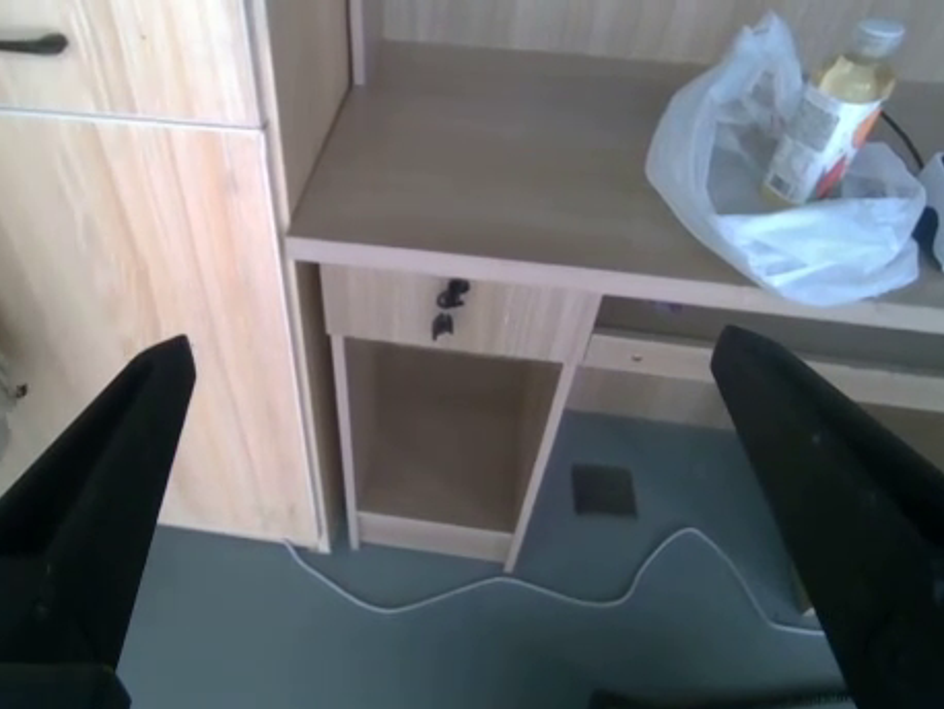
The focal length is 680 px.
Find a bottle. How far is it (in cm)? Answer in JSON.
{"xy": [848, 89], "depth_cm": 62.4}
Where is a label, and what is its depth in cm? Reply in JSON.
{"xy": [829, 126], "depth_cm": 64.4}
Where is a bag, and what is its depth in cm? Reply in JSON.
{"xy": [829, 254], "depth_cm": 57.4}
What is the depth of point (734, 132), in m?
0.738
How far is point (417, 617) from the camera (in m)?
1.089
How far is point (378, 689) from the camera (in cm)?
102.1
